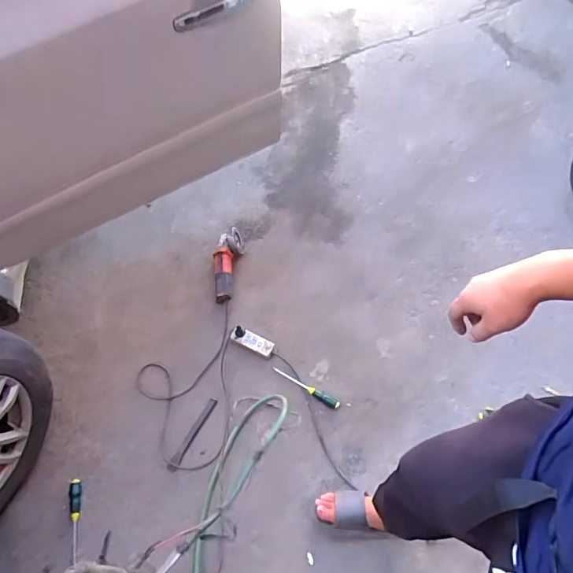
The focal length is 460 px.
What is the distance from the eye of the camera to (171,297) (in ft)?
5.429

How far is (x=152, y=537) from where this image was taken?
1.286m

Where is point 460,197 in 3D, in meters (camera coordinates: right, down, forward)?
(0.718, -0.370, 1.909)

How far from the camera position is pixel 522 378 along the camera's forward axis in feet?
4.826

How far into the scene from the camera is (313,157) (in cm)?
208.1

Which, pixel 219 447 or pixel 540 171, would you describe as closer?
pixel 219 447

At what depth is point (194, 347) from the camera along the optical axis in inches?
60.84

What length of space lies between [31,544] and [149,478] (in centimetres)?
34.3

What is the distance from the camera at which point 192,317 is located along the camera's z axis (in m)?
1.603

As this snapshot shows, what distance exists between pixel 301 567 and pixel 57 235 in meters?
1.399

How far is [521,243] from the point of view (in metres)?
1.783

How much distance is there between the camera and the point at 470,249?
1.784 m

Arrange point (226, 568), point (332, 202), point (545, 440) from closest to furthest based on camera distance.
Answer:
1. point (545, 440)
2. point (226, 568)
3. point (332, 202)

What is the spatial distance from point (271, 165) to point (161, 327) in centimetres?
92.8

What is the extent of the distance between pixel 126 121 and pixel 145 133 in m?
0.067

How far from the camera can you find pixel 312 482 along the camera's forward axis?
4.361ft

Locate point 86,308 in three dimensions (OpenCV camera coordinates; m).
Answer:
(-0.707, 0.077, 1.635)

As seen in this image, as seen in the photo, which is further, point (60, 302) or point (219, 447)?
point (60, 302)

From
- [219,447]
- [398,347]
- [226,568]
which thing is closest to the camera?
[226,568]

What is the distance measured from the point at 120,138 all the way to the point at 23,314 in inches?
29.48

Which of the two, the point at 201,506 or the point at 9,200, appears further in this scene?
the point at 9,200

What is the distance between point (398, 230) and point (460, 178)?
1.361 feet

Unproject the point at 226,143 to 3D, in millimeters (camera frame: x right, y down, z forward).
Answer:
(-202, -479, 1546)
